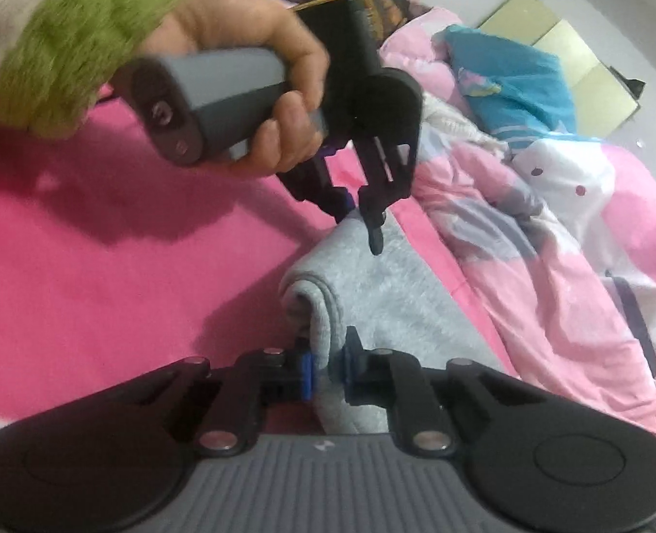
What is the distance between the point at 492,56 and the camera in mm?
645

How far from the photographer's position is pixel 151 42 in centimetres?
10.7

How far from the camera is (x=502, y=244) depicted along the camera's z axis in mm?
546

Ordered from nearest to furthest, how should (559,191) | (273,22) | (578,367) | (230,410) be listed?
(230,410) < (273,22) < (578,367) < (559,191)

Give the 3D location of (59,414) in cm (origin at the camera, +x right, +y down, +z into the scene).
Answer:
(-5.4, 3.0, 5.3)

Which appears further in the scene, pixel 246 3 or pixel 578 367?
pixel 578 367

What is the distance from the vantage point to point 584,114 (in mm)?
1582

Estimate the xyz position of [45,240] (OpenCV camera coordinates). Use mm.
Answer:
(-124, -10, 123)

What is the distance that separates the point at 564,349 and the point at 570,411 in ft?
1.819

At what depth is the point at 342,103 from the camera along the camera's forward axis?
212mm

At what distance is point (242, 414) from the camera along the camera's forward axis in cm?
6.7

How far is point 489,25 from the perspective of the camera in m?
1.743

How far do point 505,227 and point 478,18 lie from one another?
1.988m

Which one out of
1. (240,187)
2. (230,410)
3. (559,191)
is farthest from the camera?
(559,191)

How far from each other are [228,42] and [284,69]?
1.18 inches

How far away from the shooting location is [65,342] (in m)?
0.110

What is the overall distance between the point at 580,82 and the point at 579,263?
1827 mm

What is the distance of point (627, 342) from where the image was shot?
455 millimetres

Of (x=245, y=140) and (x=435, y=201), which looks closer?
(x=245, y=140)

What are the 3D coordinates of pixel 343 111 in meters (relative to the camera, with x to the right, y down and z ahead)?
(0.010, -0.099, 0.216)

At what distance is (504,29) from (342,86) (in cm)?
228.6

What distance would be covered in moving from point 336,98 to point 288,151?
3.04 inches

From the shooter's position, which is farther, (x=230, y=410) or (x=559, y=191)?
(x=559, y=191)
